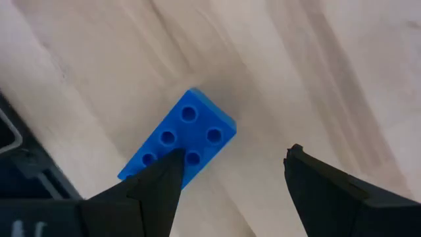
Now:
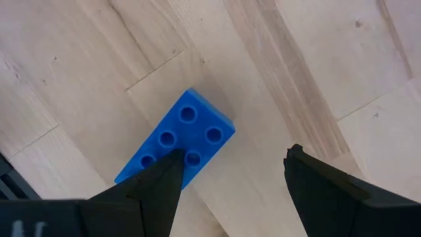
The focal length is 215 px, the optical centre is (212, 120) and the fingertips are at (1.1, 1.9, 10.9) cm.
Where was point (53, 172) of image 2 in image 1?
[90, 168]
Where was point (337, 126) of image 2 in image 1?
[381, 133]
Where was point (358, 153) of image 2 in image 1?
[405, 163]
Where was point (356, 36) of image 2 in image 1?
[407, 37]
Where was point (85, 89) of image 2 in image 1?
[124, 89]
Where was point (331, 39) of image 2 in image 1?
[379, 40]
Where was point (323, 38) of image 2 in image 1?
[370, 39]
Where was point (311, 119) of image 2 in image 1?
[353, 125]
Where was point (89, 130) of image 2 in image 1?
[125, 128]
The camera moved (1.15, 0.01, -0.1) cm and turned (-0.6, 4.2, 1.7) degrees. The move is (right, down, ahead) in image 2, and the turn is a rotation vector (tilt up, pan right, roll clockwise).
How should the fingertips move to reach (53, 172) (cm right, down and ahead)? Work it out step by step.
Match in image 1: (90, 168)
Lens distortion: small
With the camera's turn undone = (90, 168) rotated by (0.6, -4.2, -1.7) degrees = (70, 172)
Parallax in x = 70 − 53 = 17 px
Pixels from centre = 70 − 212 = -142 px
Depth = (focal length × move right − pixels from centre × move ahead) ÷ parallax = (215 × 1.15 − (-142) × (-0.1)) ÷ 17 = (247.25 − 14.2) ÷ 17 = 233.05 ÷ 17 = 13.7 cm
Right of the camera = (x − centre x) × depth ÷ focal length = (53 − 212) × 13.7 ÷ 215 = -10.1 cm
Down from the camera = (y − centre y) × depth ÷ focal length = (172 − 120) × 13.7 ÷ 215 = 3.3 cm
From the fingertips = (right, down, depth) − fingertips = (-10.1, 3.3, 13.7) − (1.1, 1.9, 10.9) = (-11.2, 1.4, 2.8) cm
Between the fingers? no
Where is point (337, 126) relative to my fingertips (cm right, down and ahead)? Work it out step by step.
Match in image 1: (381, 133)
Lens distortion: small
With the camera's turn undone = (381, 133) rotated by (0.6, -4.2, -1.7) degrees = (357, 126)
Parallax in x = 357 − 337 = 20 px
Pixels from centre = 357 − 212 = 145 px
Depth = (focal length × move right − pixels from centre × move ahead) ÷ parallax = (215 × 1.15 − 145 × (-0.1)) ÷ 20 = (247.25 − (-14.5)) ÷ 20 = 261.75 ÷ 20 = 13.1 cm
Right of the camera = (x − centre x) × depth ÷ focal length = (337 − 212) × 13.1 ÷ 215 = 7.6 cm
Down from the camera = (y − centre y) × depth ÷ focal length = (126 − 120) × 13.1 ÷ 215 = 0.4 cm
From the fingertips = (right, down, depth) − fingertips = (7.6, 0.4, 13.1) − (1.1, 1.9, 10.9) = (6.5, -1.5, 2.2) cm
Between the fingers? no
